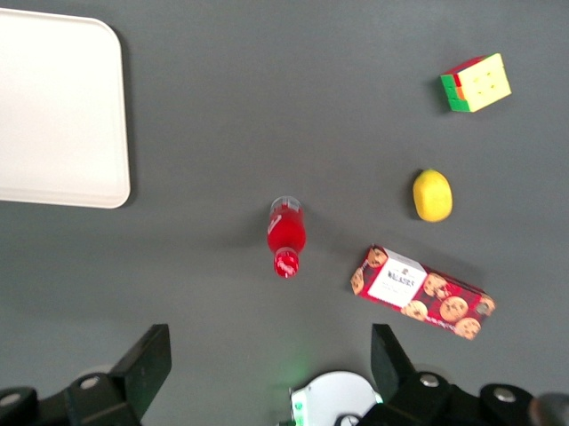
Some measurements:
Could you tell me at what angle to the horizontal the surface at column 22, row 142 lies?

0 degrees

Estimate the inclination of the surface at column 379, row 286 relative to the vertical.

89 degrees

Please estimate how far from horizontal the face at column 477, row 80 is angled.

2 degrees

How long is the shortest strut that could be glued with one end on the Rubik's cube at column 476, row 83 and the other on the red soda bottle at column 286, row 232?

26.1 cm

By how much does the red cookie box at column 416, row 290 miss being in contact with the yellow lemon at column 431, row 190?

7.3 cm

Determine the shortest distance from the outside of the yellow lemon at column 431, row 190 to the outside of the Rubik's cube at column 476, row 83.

8.8 cm

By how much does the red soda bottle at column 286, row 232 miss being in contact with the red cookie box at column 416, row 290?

13.7 cm

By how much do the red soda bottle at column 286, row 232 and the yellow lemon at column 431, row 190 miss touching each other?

17.6 cm

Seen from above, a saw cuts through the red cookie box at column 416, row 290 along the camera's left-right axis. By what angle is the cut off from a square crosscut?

62 degrees

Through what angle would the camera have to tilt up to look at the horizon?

70 degrees

